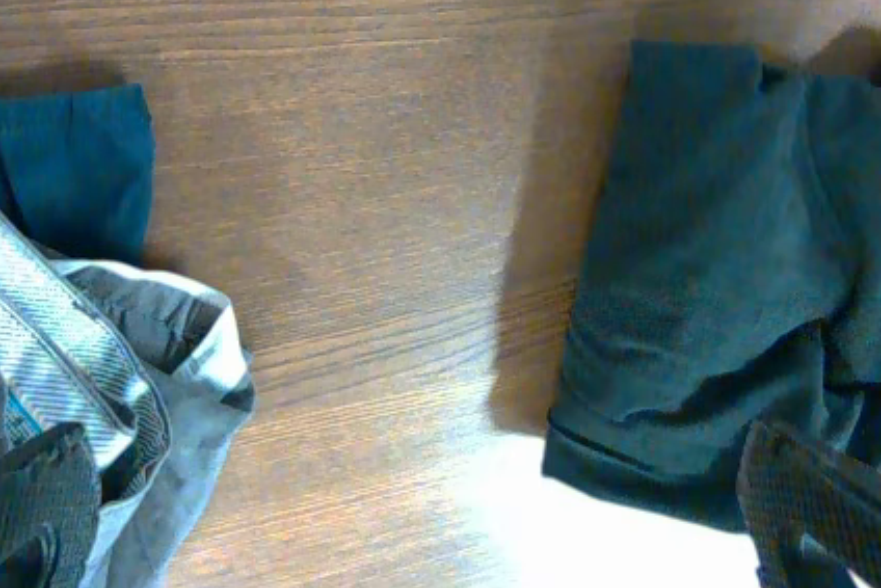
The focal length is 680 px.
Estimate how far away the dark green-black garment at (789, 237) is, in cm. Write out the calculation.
Real size ≈ 24.0 cm
Endpoints: (723, 526), (826, 76)
Size in pixels = √((826 - 723)² + (526 - 76)²) = 462 px
Depth = focal length × real size / size in pixels = 680 × 24.0 / 462 = 35.3 cm
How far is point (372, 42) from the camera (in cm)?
31.8
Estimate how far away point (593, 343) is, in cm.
33.8
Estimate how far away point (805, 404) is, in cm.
35.7
